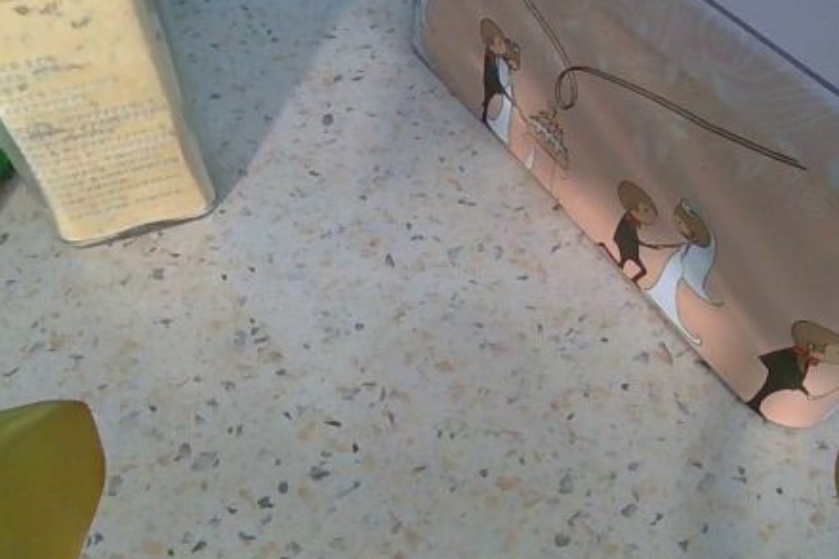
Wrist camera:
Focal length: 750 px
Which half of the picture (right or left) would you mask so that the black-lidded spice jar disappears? Left.
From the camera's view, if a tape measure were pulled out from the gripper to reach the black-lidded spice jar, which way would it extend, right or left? Left.
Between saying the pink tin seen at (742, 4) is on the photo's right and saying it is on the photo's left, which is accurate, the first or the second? The first.
